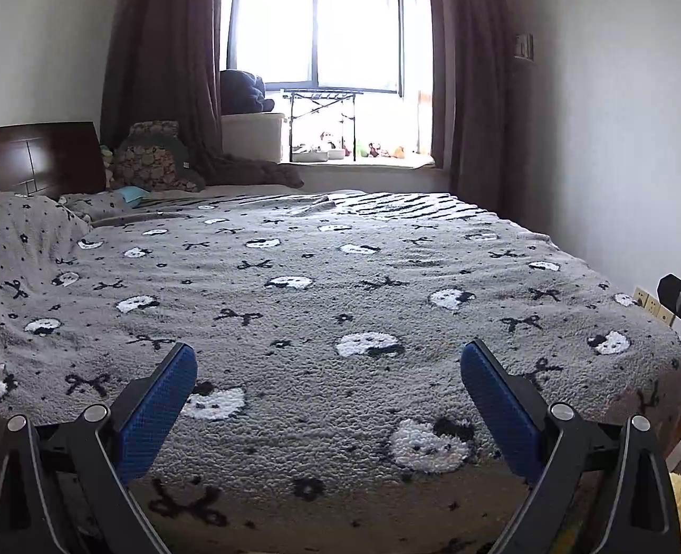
- For the log: distance between the grey fleece blanket at (320, 293) and the surface at (152, 297)? Report lengths in cm.
- Approx. 33.6 centimeters
- What depth does the camera see the grey fleece blanket at (320, 293) at? Report lengths in cm.
- Approx. 60.2 centimeters
- What's the camera depth reading for the surface at (256, 236)? Report lengths in cm.
- Approx. 90.1 centimeters
- From the camera, how far is the surface at (122, 116)? Report lengths in cm.
- Approx. 144.3 centimeters
- If I'm looking through this camera, how far away is the surface at (152, 297)? Report lengths in cm.
- Approx. 56.6 centimeters
